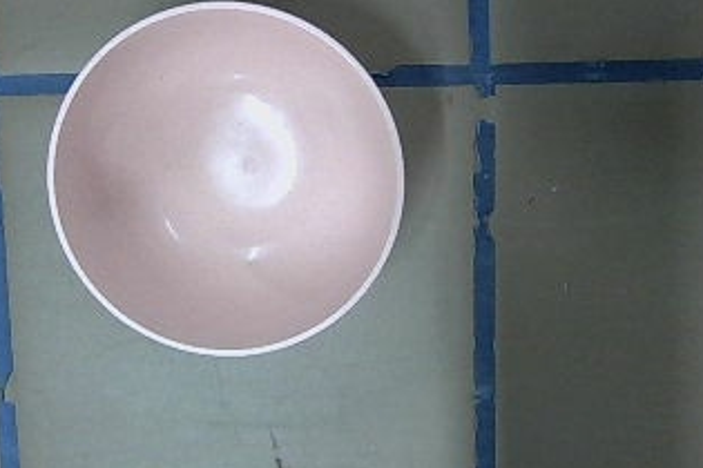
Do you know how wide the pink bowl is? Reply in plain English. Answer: Something like 14.7 centimetres.
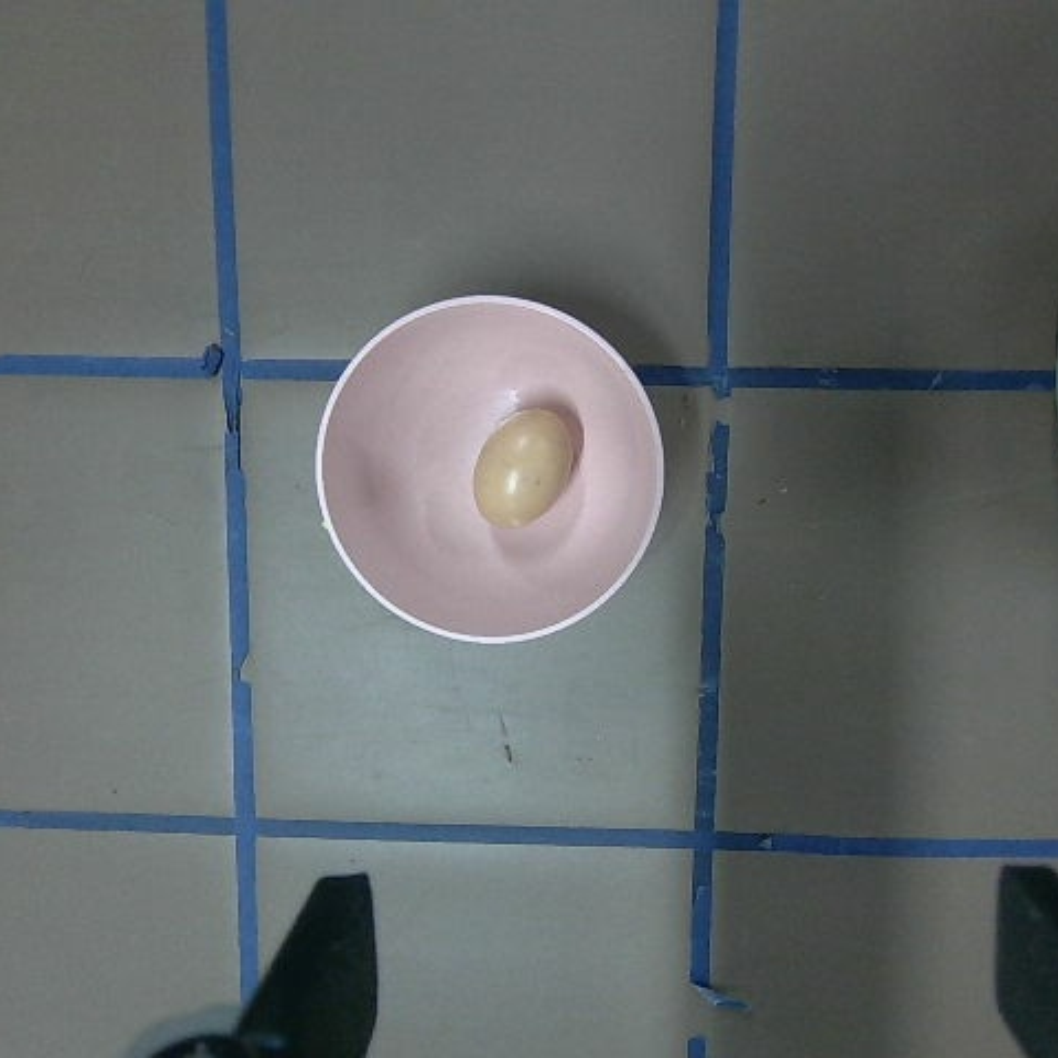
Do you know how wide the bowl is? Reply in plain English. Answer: Something like 15.0 centimetres.
